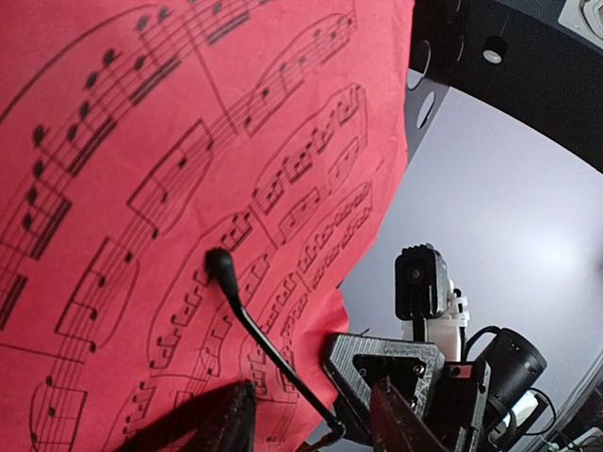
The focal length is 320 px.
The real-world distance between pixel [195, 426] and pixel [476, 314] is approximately 0.668 m.
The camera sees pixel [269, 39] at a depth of 0.053 m.
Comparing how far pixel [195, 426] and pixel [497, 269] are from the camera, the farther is pixel [497, 269].
